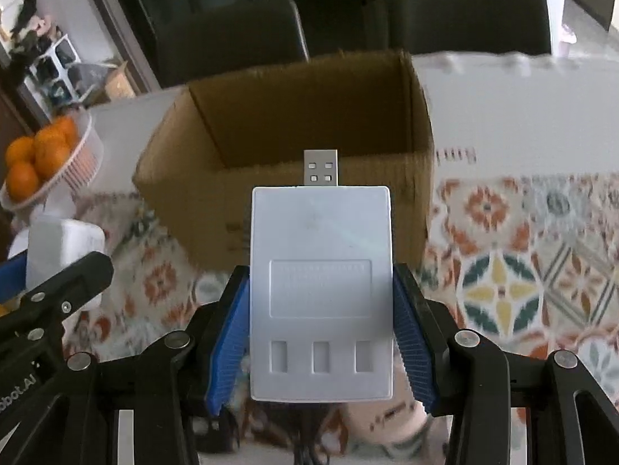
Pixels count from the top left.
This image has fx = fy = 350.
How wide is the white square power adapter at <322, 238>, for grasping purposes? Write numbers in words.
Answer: five centimetres
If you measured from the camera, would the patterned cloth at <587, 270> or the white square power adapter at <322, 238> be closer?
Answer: the white square power adapter
